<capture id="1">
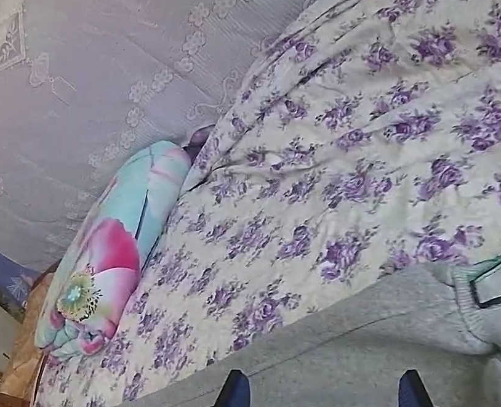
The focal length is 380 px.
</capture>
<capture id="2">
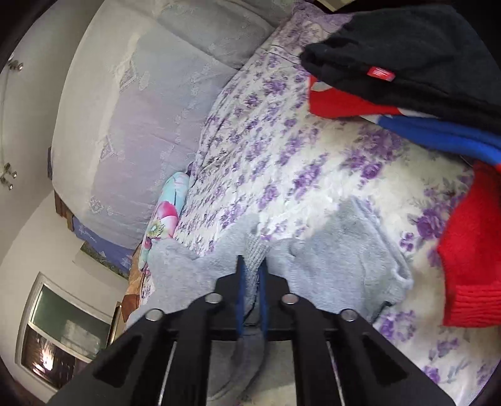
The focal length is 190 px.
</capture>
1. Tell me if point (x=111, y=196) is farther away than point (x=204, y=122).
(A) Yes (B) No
A
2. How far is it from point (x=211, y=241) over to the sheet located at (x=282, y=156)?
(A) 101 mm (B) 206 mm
B
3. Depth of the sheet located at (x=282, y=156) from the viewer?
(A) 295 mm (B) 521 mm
A
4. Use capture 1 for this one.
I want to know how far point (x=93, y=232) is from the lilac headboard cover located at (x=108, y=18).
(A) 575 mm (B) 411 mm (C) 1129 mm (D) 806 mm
B
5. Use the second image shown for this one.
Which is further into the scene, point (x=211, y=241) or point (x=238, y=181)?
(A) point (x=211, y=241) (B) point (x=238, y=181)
B
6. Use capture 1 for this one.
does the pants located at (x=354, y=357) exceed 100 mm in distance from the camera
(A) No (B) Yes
B
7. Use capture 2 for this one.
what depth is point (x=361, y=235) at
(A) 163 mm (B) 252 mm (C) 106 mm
C
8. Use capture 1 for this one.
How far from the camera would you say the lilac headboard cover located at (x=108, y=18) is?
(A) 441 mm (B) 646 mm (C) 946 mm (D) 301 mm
B
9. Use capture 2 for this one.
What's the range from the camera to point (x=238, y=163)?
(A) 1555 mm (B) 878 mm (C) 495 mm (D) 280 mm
C
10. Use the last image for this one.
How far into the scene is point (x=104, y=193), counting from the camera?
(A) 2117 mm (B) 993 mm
B
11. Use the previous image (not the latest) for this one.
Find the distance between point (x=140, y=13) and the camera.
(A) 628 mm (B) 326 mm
A
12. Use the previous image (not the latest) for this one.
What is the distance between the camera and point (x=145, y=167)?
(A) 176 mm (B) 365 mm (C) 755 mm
C
